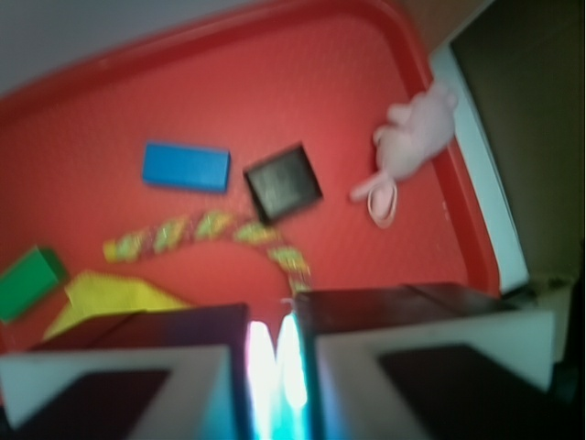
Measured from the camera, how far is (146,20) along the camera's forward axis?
22.3 cm

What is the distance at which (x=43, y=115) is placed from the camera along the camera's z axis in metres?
0.218

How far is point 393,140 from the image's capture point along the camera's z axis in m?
0.210

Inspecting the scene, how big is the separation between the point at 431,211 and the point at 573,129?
0.108 m

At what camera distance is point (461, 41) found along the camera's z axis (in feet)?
0.764

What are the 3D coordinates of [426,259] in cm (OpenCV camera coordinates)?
(11.9, 2.8, 23.9)

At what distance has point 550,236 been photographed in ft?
0.721

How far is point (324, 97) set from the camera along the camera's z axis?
235mm

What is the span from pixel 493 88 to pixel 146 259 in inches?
11.77

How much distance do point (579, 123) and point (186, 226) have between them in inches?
10.76

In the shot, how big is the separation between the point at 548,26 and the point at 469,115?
0.296 ft

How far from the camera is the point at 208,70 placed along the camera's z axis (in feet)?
0.749

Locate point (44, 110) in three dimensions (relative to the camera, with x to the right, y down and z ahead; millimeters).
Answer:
(-181, -88, 218)

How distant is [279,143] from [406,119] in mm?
93

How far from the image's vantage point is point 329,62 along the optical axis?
236 mm

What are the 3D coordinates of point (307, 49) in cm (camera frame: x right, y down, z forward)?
(2.3, -13.8, 23.4)

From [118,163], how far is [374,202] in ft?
0.645

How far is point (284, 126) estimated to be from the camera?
23.2cm
